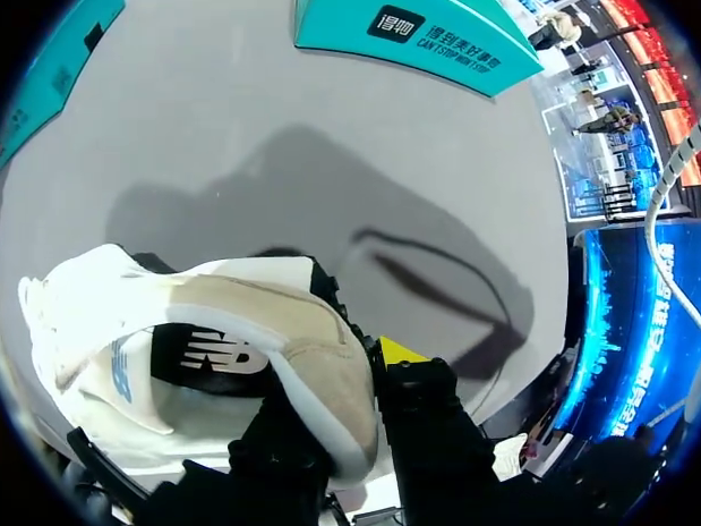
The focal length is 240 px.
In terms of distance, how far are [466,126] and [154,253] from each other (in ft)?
1.41

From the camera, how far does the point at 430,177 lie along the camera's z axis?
26.8cm

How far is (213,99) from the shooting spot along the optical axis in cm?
18.2

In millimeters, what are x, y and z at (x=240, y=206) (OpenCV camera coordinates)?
(-102, -51, 202)

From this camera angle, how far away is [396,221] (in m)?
0.25

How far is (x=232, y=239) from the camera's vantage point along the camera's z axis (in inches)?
7.88

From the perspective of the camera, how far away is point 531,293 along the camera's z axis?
1.160 ft

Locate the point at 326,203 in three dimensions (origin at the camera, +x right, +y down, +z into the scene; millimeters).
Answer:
(-23, -58, 228)

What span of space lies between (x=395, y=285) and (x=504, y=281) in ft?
0.66

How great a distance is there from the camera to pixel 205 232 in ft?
0.63

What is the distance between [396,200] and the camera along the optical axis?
25.3cm

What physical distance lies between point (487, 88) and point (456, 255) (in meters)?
0.32

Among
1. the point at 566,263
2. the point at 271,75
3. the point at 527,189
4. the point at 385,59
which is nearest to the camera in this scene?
the point at 271,75

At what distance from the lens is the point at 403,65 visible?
25.5 centimetres

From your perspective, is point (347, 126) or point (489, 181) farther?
point (489, 181)

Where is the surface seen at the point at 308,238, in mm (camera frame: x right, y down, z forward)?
(-40, -23, 223)

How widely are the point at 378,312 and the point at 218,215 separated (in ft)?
0.61

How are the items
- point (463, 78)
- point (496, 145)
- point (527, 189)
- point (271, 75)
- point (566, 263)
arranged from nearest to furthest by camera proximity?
1. point (271, 75)
2. point (463, 78)
3. point (496, 145)
4. point (527, 189)
5. point (566, 263)

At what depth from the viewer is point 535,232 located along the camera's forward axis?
1.168 ft

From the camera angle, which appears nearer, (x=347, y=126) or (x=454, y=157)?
(x=347, y=126)

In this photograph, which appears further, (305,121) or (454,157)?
(454,157)

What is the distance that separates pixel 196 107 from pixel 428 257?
0.32 meters

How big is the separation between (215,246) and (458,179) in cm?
29.6
